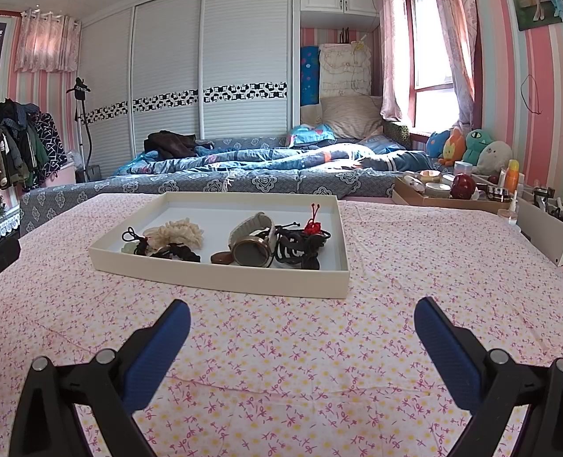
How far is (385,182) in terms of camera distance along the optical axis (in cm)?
84.4

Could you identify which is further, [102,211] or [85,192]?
[85,192]

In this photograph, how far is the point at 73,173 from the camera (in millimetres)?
2461

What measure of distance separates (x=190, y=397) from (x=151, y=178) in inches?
37.83

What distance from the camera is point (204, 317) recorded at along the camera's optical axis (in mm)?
244

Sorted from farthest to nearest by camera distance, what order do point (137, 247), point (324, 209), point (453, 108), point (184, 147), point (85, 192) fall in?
point (184, 147) → point (453, 108) → point (85, 192) → point (324, 209) → point (137, 247)

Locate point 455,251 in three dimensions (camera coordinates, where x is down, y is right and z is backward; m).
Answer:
(0.036, 0.255, -0.341)

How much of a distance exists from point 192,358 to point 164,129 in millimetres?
3133

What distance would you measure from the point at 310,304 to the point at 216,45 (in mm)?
2997

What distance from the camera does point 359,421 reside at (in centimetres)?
14.2

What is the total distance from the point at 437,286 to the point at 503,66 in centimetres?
120.0

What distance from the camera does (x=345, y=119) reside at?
241.5 cm

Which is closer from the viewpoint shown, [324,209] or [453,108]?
[324,209]

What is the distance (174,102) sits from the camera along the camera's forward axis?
264.8 cm

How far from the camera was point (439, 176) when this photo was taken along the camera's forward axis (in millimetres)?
680

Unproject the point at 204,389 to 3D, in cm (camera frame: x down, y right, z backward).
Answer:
(11.9, -5.8, -17.0)

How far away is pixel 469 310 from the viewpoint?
0.738ft

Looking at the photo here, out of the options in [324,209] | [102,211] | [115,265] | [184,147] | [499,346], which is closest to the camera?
[499,346]

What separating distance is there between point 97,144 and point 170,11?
1908 mm

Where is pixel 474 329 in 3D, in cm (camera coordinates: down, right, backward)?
(10.0, 18.3, -19.9)

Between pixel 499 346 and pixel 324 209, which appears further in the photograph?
pixel 324 209

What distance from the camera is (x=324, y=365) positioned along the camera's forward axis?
193 millimetres

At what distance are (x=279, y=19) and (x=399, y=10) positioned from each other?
4.113ft
